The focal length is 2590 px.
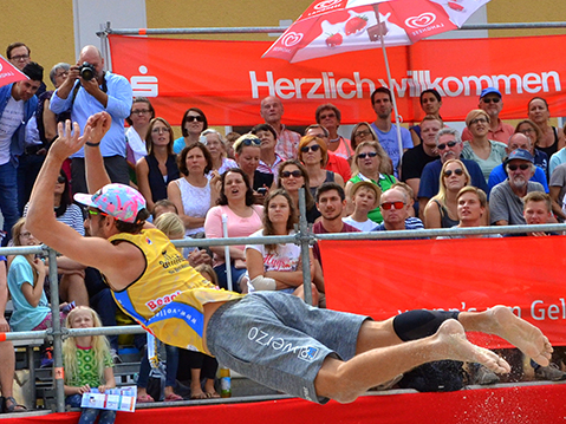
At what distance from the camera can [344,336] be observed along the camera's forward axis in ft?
41.9

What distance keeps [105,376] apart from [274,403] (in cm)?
112

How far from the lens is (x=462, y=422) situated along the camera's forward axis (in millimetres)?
17182

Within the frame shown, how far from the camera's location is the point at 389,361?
11.3m

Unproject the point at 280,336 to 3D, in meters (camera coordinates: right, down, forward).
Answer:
(-0.01, 0.58, 12.19)

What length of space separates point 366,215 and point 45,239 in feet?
23.3

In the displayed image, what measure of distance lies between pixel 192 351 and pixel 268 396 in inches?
23.0

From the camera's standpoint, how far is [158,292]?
1266cm

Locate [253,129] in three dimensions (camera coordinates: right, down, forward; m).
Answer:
(-0.26, -0.74, 23.10)

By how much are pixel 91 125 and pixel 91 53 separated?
8277 mm

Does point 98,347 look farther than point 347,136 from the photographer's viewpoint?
No

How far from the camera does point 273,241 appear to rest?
1661 centimetres

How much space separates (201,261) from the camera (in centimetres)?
1754

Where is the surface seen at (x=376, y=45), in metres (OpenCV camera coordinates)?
(0.90, -1.61, 25.15)

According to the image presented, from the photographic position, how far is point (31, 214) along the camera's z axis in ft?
39.9

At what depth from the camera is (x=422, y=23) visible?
23726 mm

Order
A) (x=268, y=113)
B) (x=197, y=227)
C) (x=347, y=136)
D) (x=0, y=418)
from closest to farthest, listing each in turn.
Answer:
1. (x=0, y=418)
2. (x=197, y=227)
3. (x=268, y=113)
4. (x=347, y=136)

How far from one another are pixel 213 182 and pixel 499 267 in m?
3.13

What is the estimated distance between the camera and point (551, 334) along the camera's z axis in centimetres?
1715

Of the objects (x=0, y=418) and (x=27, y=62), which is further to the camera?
(x=27, y=62)

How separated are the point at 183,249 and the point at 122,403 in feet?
5.55

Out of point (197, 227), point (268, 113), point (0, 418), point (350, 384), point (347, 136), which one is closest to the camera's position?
point (350, 384)
